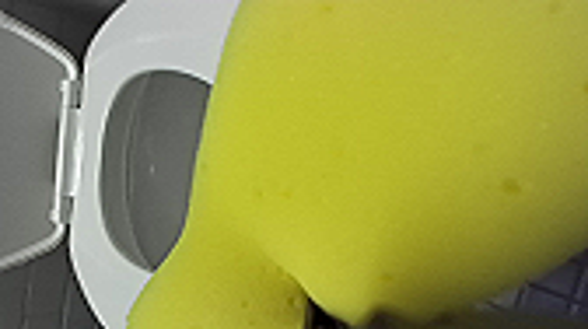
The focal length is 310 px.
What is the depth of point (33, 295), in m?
0.702
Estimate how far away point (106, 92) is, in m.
0.395
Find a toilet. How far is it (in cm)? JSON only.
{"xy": [99, 124], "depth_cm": 40.7}
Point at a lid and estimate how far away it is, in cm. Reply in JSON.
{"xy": [40, 110], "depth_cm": 42.7}
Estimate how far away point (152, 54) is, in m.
0.327
